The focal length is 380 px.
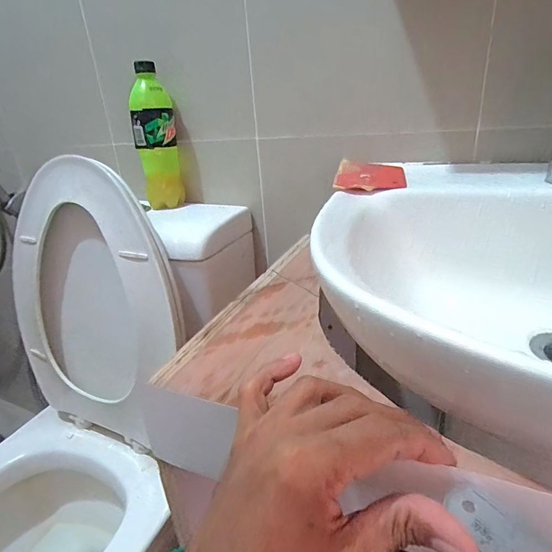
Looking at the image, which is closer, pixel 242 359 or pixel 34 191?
pixel 242 359

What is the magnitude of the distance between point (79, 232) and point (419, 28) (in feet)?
1.726

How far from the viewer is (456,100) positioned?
0.453 metres

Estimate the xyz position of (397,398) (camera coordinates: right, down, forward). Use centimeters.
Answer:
(8.6, 8.7, 26.9)

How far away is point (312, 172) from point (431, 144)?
16.6 centimetres

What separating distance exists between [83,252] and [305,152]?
14.80 inches

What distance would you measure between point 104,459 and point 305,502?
2.049 feet

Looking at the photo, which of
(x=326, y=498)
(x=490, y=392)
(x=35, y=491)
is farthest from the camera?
(x=35, y=491)

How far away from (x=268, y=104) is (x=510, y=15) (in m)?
0.293

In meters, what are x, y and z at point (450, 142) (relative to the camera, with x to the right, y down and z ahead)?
(0.216, -0.165, 0.472)

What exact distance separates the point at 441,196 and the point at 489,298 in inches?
4.85

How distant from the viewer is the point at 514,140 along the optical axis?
0.455m

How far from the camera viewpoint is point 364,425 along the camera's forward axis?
0.187 m

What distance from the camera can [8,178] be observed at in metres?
0.816

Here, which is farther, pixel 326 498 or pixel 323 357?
pixel 323 357

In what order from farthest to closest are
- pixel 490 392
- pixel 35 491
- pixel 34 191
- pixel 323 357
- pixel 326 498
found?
pixel 35 491 → pixel 34 191 → pixel 323 357 → pixel 490 392 → pixel 326 498

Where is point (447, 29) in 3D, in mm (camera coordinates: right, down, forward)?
(194, -278, 430)

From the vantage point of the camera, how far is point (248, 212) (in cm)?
60.3

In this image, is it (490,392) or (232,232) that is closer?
(490,392)

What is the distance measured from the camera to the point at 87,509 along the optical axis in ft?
2.449

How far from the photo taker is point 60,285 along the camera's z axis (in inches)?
24.81

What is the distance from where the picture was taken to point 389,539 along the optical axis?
180mm

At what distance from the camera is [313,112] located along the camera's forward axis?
1.736 ft
